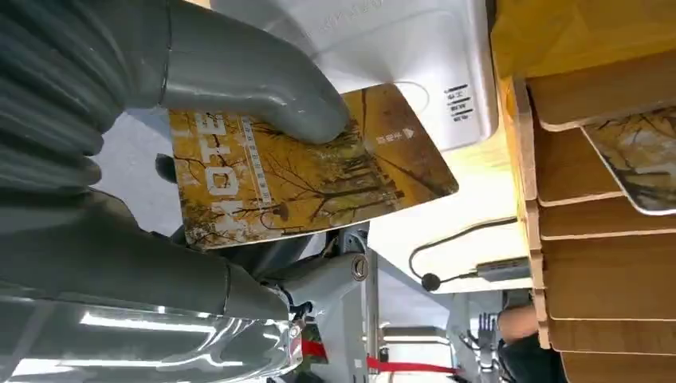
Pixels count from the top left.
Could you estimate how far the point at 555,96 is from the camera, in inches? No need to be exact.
4
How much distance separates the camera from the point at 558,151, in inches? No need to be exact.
5
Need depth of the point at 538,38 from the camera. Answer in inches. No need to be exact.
5
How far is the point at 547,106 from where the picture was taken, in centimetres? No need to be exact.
11
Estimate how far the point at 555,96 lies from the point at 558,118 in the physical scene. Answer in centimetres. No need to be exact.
1
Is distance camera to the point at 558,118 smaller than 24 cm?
yep
